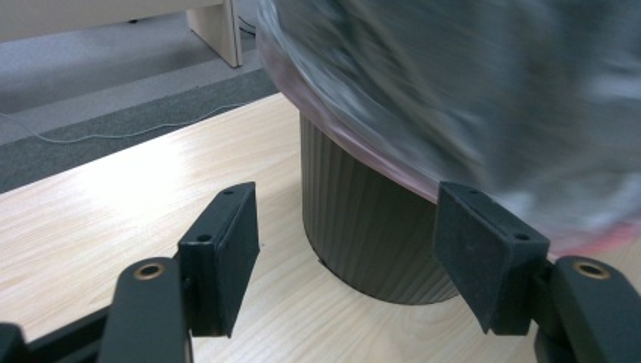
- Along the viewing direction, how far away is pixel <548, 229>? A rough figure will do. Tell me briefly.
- Looks like 14 cm.
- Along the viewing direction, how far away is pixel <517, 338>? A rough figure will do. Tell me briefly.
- Looks like 28 cm.
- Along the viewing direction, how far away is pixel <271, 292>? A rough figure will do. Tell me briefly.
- Looks like 29 cm.
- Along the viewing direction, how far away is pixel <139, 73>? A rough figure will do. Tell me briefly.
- Looks like 163 cm.
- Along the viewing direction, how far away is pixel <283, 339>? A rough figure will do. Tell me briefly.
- Looks like 26 cm.
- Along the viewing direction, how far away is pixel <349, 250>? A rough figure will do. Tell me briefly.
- Looks like 25 cm.
